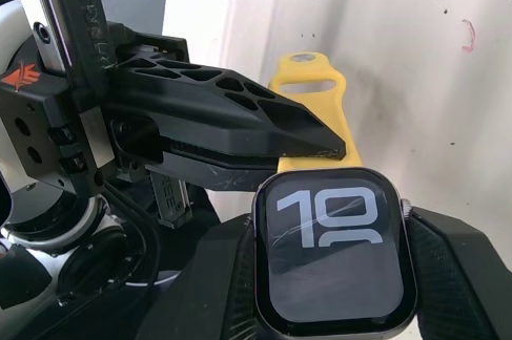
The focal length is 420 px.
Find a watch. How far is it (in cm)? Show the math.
Location: (334, 251)
Endpoints: (255, 260), (408, 250)
Span in the image = sqrt((408 - 255)^2 + (260 - 250)^2) = 153 px
Physical span: about 3.4 cm
Distance from the camera = focal length * physical span / span in the image = 420 * 3.4 / 153 = 9.3 cm
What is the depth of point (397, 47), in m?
0.170
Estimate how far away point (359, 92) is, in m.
0.194
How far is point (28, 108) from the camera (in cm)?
11.9
